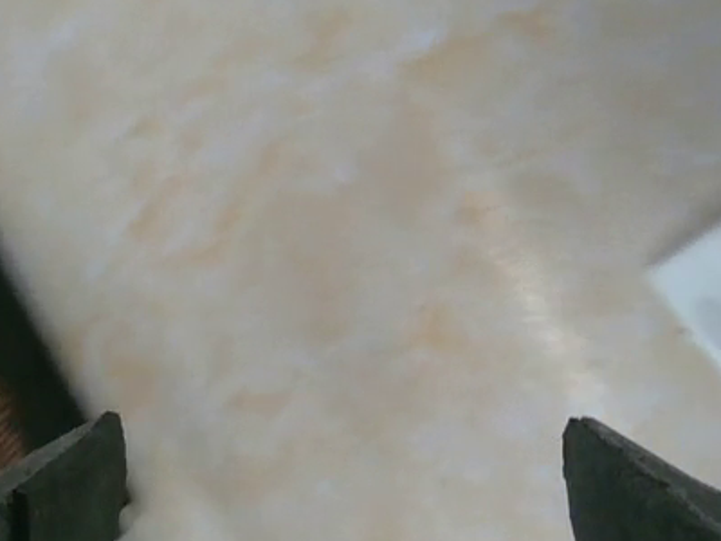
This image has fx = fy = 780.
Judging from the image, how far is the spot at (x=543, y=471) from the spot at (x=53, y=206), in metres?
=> Best guess: 0.273 m.
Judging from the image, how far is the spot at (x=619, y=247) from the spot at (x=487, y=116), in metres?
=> Best guess: 0.058 m.
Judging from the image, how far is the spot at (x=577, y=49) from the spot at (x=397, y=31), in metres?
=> Best guess: 0.061 m.
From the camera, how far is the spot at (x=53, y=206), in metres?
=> Its depth is about 0.396 m.
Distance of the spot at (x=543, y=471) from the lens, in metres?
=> 0.274 m.
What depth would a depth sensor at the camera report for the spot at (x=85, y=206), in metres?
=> About 0.381 m from the camera.
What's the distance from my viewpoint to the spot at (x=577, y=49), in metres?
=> The camera is 0.229 m from the spot at (x=577, y=49).
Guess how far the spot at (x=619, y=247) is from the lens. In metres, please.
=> Roughly 0.237 m.
